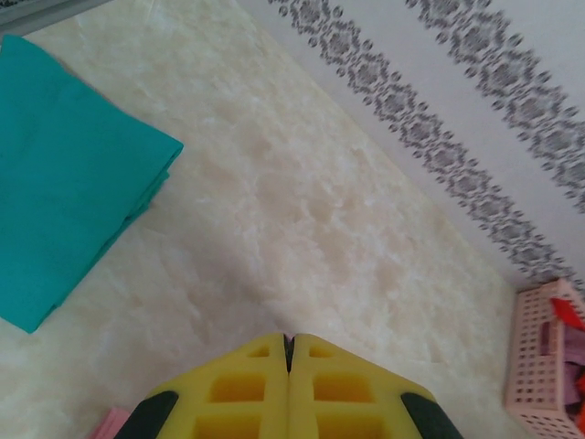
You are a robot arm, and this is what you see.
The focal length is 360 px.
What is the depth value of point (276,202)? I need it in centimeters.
The camera is 43.7 centimeters from point (276,202).

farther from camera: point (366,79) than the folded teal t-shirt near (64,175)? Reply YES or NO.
YES.

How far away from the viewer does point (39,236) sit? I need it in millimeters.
The camera is 262 millimeters from point (39,236).

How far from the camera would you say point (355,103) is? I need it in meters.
Roughly 0.567 meters from the viewpoint.

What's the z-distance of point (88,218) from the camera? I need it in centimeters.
28.3 centimeters.

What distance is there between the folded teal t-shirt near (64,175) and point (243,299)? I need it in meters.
approx 0.196 meters

